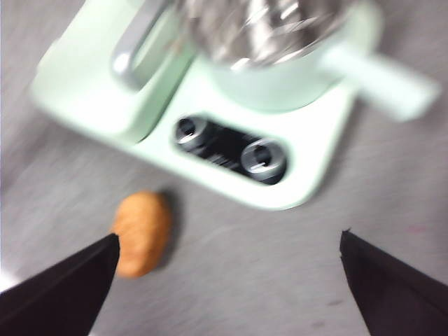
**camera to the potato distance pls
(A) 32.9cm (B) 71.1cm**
(A)

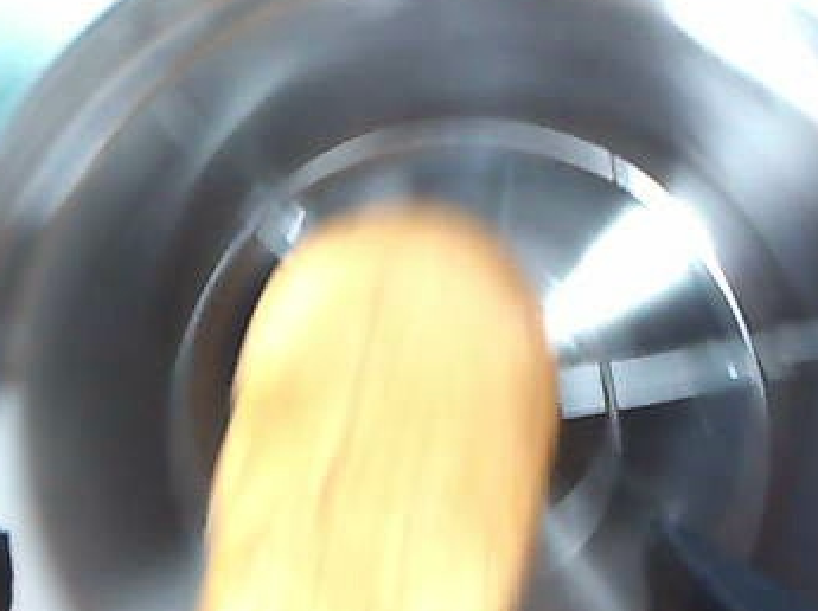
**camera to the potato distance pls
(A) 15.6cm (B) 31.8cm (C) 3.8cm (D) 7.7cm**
(A)

